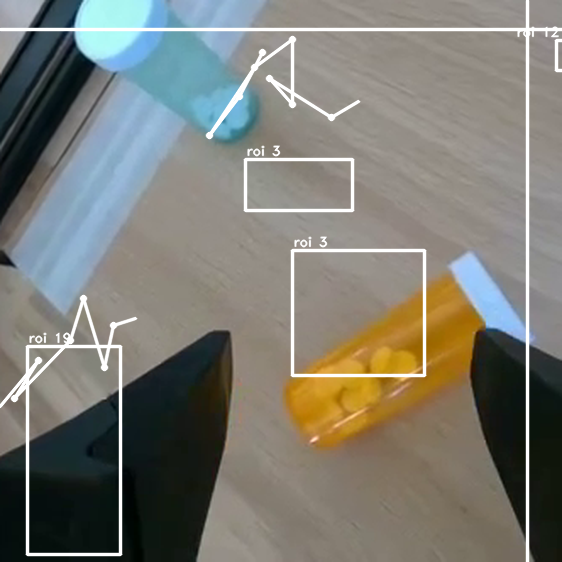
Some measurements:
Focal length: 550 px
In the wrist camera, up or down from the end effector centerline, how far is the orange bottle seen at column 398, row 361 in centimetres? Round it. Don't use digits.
Down two centimetres.
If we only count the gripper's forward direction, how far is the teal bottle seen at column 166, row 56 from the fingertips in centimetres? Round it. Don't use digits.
Seven centimetres.
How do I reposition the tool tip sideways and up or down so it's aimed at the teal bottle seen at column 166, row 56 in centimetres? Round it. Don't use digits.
Left five centimetres, up six centimetres.
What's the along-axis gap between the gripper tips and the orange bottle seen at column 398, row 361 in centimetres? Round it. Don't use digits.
Three centimetres.
